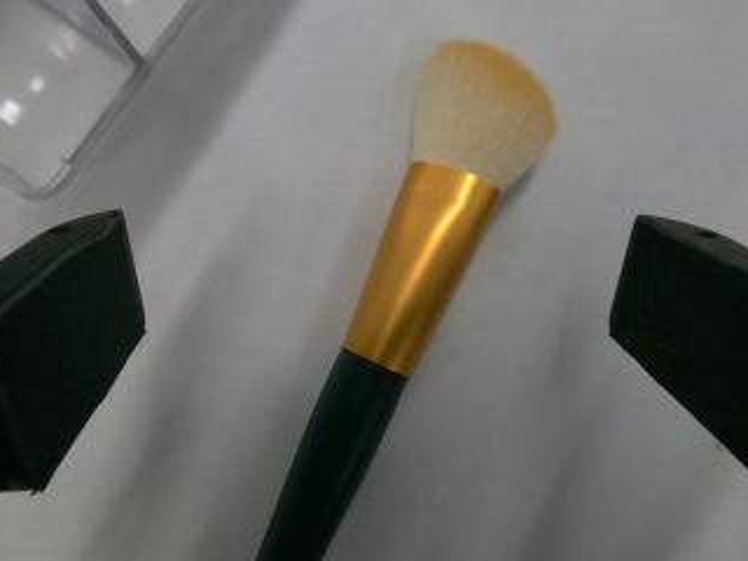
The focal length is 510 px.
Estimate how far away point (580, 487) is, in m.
0.128
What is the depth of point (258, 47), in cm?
13.1
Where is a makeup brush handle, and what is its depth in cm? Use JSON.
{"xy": [363, 386], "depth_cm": 11.2}
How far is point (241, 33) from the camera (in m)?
0.131
